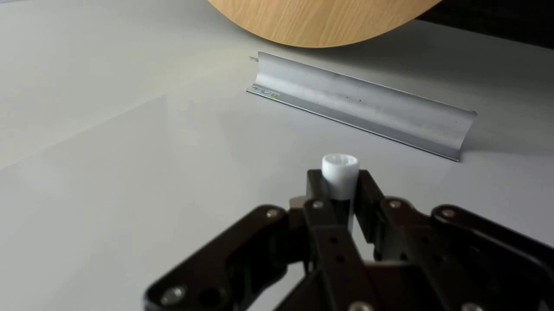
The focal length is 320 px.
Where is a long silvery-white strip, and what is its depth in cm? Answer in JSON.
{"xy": [363, 103], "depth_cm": 44.7}
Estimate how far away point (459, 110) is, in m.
0.390
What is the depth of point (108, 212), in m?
0.277
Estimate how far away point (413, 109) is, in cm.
41.7
